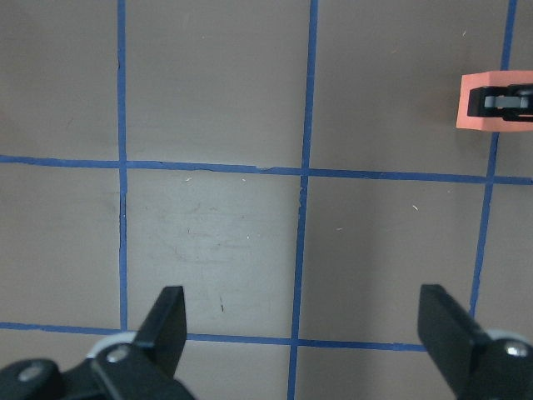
The sideways correction needed to align the end effector with the orange block is 21 centimetres right.
The approach-axis offset between the TCP and the orange block is 27 centimetres.
The up/down move of the end effector in its own frame that lines it up with the orange block is 11 centimetres up.
